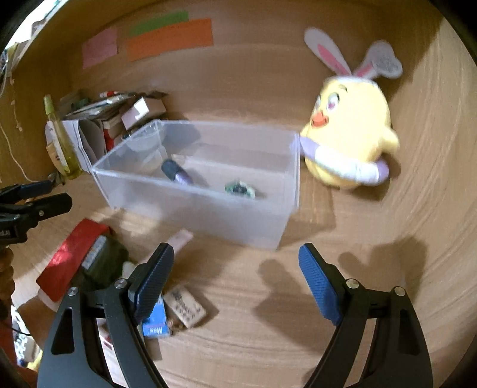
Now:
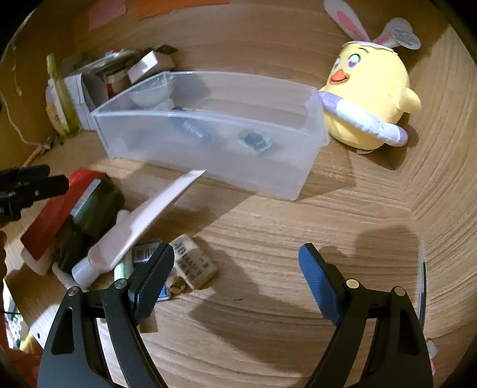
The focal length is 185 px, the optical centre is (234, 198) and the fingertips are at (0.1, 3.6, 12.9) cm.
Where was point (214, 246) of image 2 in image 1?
[204, 293]
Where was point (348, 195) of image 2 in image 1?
[328, 237]
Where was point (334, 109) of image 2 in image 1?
[313, 158]
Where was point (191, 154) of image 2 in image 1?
[184, 207]
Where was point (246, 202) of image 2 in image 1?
[231, 254]
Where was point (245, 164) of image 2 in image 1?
[231, 217]
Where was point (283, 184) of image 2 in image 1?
[264, 236]
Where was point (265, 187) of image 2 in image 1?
[248, 238]
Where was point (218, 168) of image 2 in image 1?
[207, 222]
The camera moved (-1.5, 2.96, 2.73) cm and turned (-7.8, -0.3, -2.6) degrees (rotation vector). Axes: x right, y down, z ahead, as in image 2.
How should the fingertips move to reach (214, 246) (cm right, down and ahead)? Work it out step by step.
In image 1: (204, 293)
Lens distortion: too large to triangulate
Depth ~ 14.5 cm
Right of the camera ~ -1.7 cm
Down from the camera ~ 3.9 cm
Offset = (right, down, depth) - fingertips = (-1.7, 3.9, 14.5) - (0.1, 3.6, 12.9) = (-1.8, 0.3, 1.6) cm
Would the fingertips close on that exact spot? maybe
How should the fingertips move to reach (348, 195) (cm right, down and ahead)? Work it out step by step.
In image 1: (328, 237)
Lens distortion: too large to triangulate
Depth ~ 18.2 cm
Right of the camera ~ 13.0 cm
Down from the camera ~ -0.3 cm
Offset = (right, down, depth) - fingertips = (13.0, -0.3, 18.2) - (0.1, 3.6, 12.9) = (12.9, -3.9, 5.3) cm
Would the fingertips close on that exact spot? no
